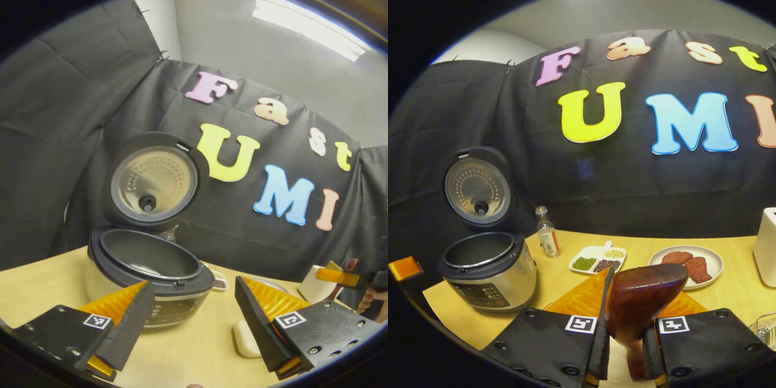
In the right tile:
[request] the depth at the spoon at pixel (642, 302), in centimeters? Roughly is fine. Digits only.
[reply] 6
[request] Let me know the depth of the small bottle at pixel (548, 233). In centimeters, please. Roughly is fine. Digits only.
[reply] 58
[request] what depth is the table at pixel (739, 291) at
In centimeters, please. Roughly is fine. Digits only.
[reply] 20
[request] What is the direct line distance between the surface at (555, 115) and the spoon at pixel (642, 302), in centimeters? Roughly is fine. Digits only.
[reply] 87
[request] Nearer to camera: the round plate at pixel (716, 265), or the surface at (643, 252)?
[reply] round plate at pixel (716, 265)
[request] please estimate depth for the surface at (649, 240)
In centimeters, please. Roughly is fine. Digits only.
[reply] 60
